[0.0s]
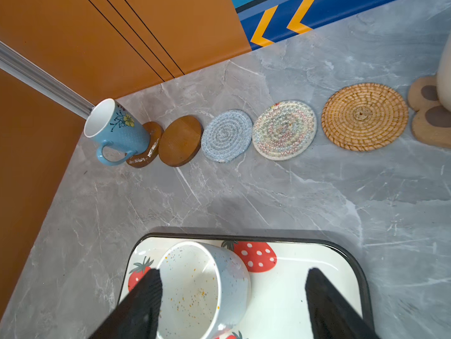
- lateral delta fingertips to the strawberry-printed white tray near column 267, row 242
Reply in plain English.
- 43 millimeters right to line up with the strawberry-printed white tray near column 267, row 242.
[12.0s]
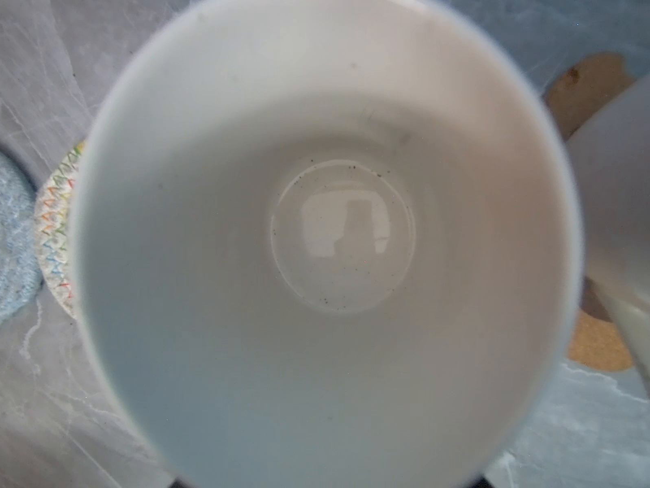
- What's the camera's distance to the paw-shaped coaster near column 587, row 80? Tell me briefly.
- It's roughly 117 millimeters from the lens.
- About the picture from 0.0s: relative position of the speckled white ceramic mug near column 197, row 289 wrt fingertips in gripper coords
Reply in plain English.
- 51 millimeters left, 191 millimeters down and 121 millimeters forward in the gripper frame.
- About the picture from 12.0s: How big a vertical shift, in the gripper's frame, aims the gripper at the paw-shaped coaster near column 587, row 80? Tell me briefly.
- Moving 91 millimeters up aligns it.
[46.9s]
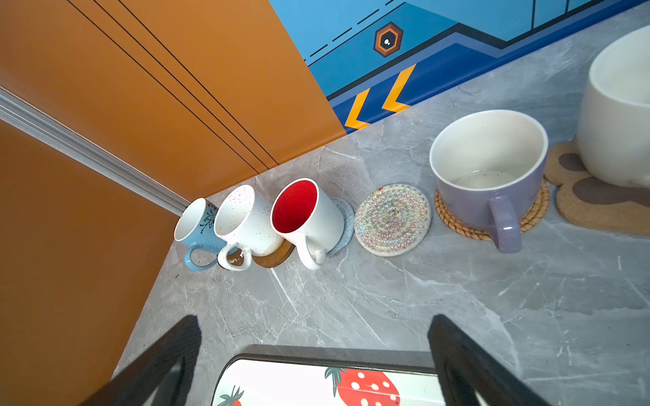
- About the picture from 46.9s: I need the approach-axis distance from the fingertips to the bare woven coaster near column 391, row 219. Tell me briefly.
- Roughly 207 millimeters ahead of the tips.
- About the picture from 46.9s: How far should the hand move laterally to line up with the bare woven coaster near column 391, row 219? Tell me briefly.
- Best guess: 107 millimeters right.
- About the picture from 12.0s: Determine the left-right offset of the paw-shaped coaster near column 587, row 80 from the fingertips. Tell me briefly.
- About 110 millimeters right.
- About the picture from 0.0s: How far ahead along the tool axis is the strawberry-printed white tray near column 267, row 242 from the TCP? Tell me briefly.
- 139 millimeters ahead.
